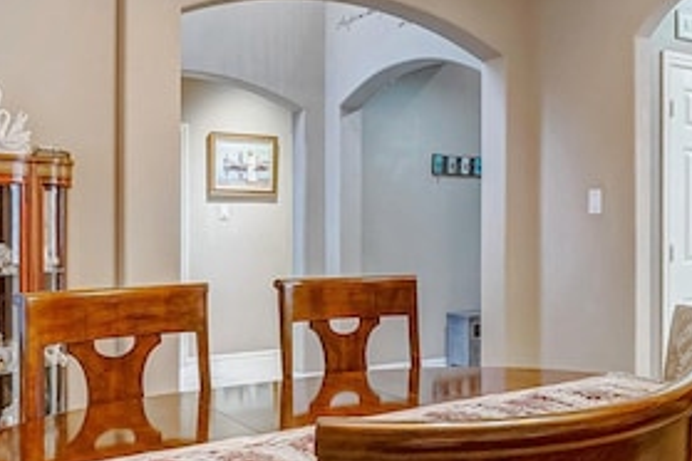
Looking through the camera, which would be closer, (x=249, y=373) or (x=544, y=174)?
(x=544, y=174)

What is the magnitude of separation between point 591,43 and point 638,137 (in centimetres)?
54

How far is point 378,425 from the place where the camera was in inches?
25.9

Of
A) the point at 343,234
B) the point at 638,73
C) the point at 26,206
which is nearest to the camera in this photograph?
the point at 26,206

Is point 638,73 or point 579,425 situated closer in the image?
point 579,425

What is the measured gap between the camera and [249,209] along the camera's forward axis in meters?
6.87

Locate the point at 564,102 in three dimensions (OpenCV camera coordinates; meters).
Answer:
(1.12, -0.65, 4.12)

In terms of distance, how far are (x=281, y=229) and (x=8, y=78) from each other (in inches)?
158

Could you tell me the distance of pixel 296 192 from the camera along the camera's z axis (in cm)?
678

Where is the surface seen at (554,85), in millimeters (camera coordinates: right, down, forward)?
(1079, -748, 4182)

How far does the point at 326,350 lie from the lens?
2472 mm

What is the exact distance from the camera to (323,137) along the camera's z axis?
660 centimetres

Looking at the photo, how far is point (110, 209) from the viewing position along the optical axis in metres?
3.24

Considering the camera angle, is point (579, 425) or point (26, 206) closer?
point (579, 425)

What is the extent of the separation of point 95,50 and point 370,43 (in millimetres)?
3093

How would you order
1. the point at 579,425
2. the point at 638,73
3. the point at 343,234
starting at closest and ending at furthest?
the point at 579,425, the point at 638,73, the point at 343,234

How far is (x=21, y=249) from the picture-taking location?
2824 millimetres

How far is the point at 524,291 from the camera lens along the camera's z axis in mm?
4275

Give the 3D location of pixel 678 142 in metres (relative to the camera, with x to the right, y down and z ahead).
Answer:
(1.66, -0.44, 4.00)

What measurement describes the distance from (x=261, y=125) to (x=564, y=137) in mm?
3374

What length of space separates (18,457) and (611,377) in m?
1.45

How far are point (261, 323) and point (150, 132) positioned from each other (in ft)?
12.4

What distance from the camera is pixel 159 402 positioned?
6.80 feet
